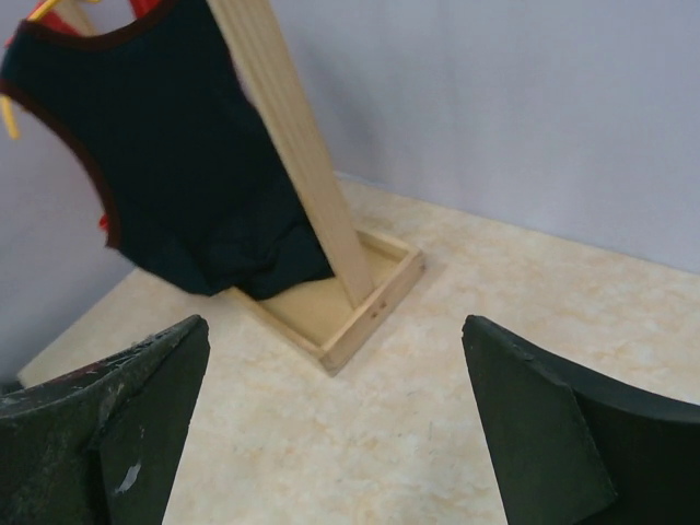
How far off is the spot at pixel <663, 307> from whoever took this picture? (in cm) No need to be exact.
It's roughly 55 cm from the lens.

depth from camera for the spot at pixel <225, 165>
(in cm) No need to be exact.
Roughly 73 cm from the viewpoint.

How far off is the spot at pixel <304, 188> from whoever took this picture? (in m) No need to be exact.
Roughly 0.48 m.

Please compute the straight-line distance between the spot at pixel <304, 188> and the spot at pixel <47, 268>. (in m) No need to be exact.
0.67 m

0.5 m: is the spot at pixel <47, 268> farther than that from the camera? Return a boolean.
True

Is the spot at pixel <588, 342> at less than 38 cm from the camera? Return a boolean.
False

